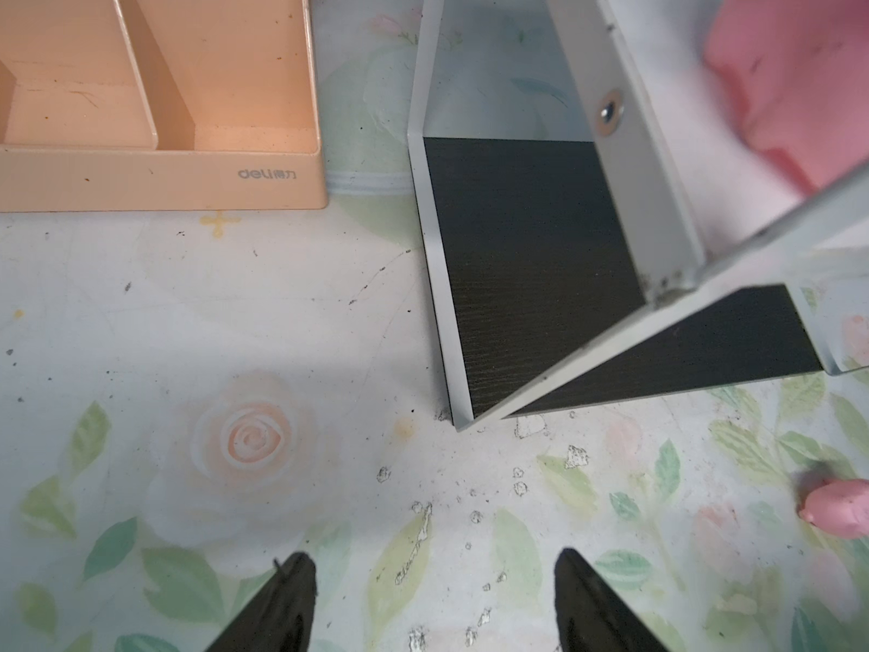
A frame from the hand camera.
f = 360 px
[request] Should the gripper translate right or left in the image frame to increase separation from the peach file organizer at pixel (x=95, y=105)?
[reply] right
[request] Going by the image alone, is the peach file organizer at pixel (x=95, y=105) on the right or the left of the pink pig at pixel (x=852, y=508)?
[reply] left
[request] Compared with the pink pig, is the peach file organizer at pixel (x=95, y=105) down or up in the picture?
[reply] up
